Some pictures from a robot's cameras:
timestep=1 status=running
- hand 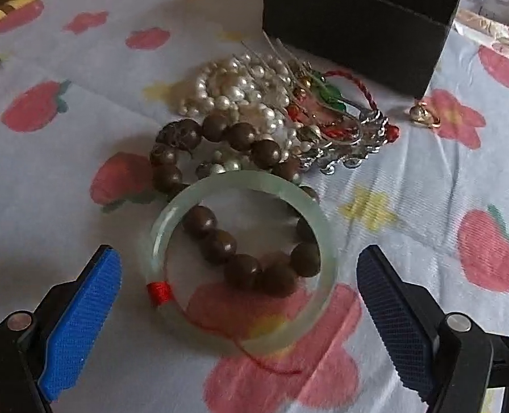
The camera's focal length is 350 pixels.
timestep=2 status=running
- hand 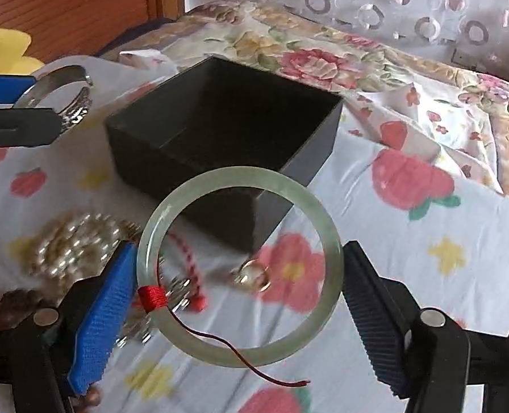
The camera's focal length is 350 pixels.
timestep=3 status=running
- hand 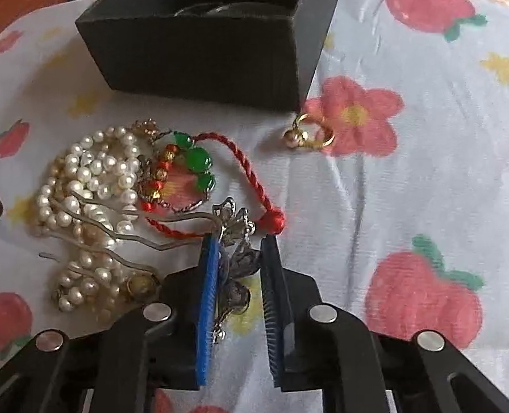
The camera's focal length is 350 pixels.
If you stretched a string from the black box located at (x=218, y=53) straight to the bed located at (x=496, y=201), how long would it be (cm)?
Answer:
14.8 cm.
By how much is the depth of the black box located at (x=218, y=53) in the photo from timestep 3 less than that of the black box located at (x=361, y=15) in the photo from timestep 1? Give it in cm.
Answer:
3.1 cm.
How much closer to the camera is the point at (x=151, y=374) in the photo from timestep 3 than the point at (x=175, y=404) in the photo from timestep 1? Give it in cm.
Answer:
3.5 cm.
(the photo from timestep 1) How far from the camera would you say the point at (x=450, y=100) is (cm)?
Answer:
20.9 cm.
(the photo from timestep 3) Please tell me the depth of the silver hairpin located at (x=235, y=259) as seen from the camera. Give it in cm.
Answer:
12.7 cm.
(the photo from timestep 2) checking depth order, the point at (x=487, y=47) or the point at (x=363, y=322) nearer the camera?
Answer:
The point at (x=363, y=322).
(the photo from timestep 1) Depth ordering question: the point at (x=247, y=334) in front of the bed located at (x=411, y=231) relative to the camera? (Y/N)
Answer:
Y.
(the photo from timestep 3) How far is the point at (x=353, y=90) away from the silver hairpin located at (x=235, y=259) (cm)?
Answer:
11.3 cm.
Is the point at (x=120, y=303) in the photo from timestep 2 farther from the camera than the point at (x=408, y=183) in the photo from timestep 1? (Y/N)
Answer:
N.
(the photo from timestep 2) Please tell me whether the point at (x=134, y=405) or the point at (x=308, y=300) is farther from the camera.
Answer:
The point at (x=308, y=300).
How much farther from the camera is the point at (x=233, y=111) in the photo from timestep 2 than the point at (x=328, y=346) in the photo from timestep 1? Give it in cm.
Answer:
18.4 cm.
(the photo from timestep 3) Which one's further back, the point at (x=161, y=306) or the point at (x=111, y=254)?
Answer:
The point at (x=111, y=254).
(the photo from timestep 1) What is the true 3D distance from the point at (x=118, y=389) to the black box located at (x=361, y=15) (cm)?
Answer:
22.7 cm.
